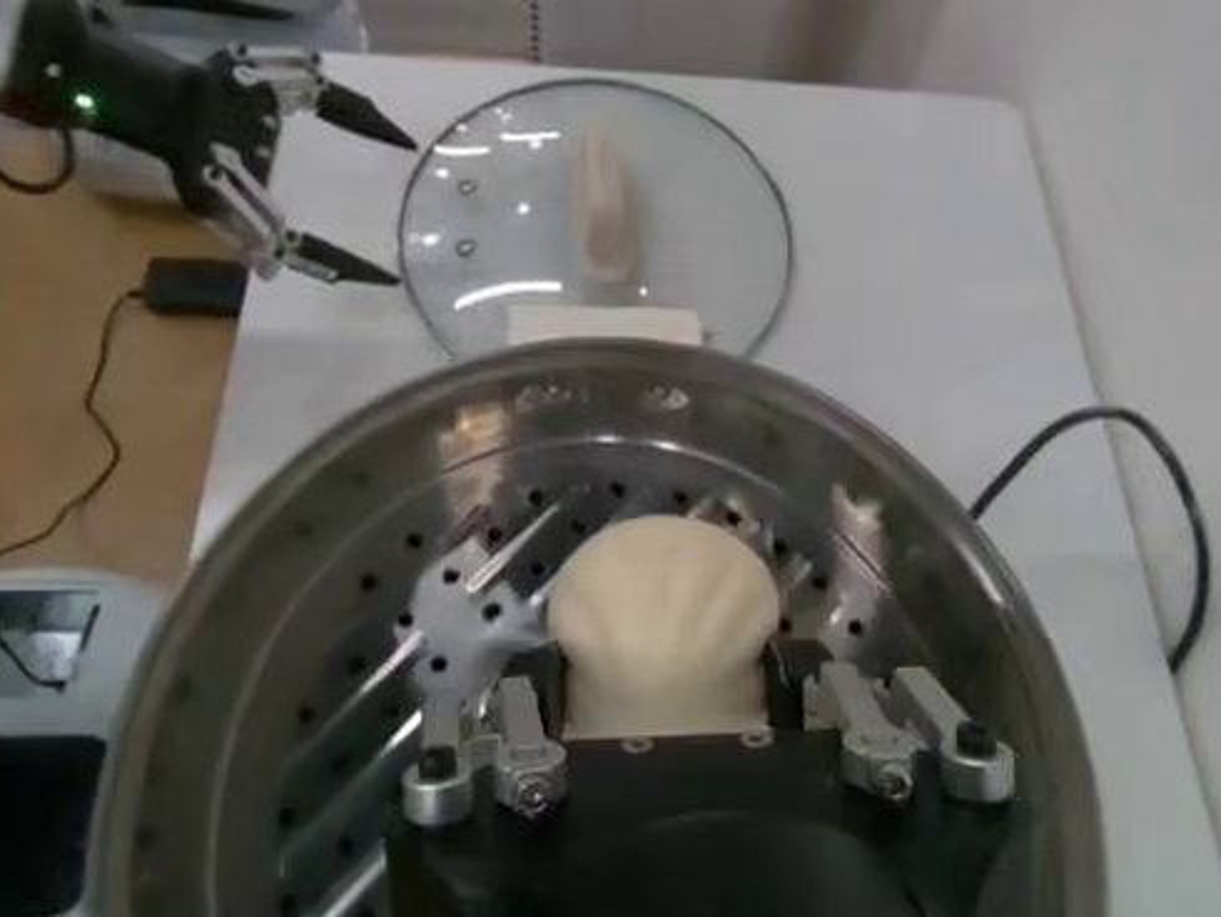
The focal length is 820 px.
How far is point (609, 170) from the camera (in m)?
0.541
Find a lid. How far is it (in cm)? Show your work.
Position in the image: (594, 198)
Endpoints: (402, 219), (785, 215)
Span in pixels = √((785 - 402)² + (219 - 215)²) = 383 px
Real span ≈ 27.5 cm
Depth = focal length × real span / span in pixels = 820 × 27.5 / 383 = 58.9 cm
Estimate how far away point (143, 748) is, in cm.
24.3
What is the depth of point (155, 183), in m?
1.440
